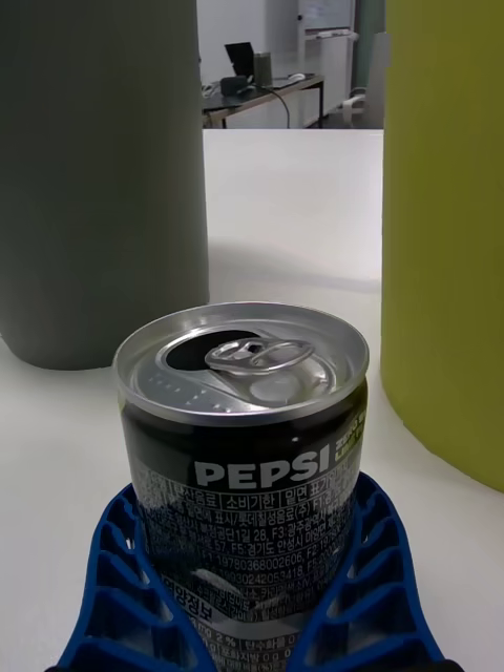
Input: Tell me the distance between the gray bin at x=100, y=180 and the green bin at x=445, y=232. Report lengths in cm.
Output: About 15.9 centimeters.
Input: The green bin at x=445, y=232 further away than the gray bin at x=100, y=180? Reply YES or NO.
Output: NO.
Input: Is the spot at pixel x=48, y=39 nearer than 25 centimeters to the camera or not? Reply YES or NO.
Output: YES.
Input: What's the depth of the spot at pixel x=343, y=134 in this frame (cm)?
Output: About 78.2 centimeters.
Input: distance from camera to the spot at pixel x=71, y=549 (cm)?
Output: About 16.8 centimeters.
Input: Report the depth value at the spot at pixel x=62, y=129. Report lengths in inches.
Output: About 7.1 inches.
